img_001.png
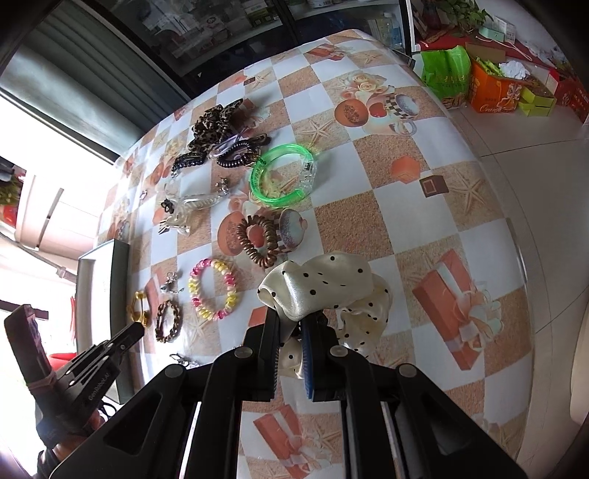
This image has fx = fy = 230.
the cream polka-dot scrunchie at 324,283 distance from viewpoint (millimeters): 113
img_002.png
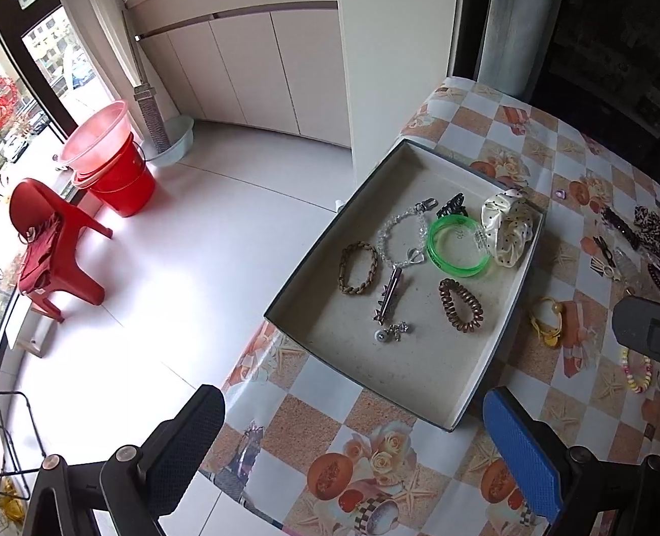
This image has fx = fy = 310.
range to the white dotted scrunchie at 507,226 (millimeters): 309
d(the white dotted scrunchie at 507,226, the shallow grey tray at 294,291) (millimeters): 246
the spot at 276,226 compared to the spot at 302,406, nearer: spot at 302,406
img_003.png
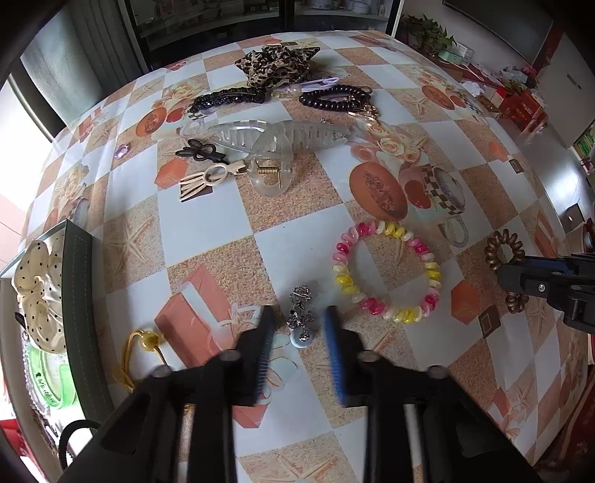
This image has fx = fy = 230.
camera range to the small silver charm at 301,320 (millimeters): 125
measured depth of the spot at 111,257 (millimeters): 135
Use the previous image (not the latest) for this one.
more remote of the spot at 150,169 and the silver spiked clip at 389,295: spot at 150,169
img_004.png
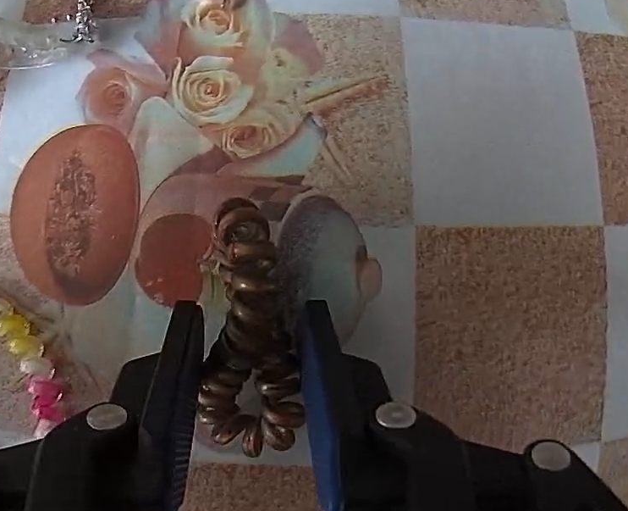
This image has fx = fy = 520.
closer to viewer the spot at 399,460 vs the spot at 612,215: spot at 399,460
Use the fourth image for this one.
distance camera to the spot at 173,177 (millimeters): 141
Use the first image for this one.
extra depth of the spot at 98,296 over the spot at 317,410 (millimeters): 174
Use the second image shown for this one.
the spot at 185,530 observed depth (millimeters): 657
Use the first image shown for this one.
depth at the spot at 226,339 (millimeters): 223
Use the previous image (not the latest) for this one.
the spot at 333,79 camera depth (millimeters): 180
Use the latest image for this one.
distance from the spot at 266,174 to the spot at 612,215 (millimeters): 107
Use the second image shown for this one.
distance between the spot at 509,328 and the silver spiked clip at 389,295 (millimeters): 141
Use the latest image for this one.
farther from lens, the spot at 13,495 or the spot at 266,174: spot at 266,174
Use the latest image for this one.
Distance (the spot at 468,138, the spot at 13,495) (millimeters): 140
